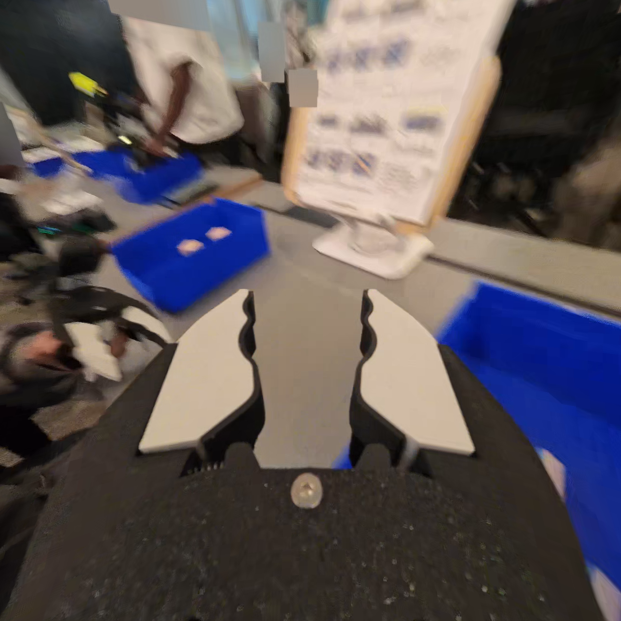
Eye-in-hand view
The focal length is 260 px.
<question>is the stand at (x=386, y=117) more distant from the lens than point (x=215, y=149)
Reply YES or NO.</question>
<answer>NO</answer>
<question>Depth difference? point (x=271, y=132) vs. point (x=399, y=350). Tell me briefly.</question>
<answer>About 171.7 centimetres further away.</answer>
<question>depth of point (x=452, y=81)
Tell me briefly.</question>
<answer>Roughly 33.6 centimetres.</answer>
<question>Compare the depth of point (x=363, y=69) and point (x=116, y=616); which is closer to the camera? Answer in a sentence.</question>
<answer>Point (x=116, y=616) is nearer.</answer>
